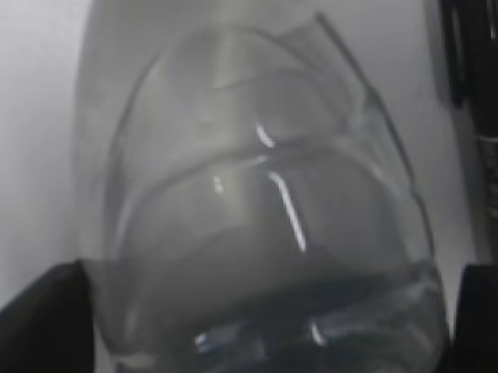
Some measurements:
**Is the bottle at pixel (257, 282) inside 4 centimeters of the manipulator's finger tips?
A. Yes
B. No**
A

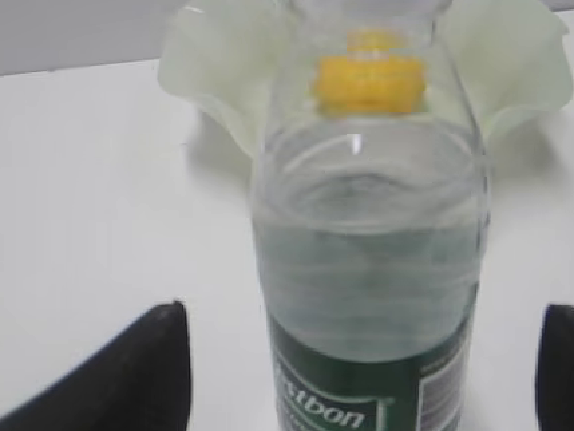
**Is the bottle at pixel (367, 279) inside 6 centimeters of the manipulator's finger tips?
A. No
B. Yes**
B

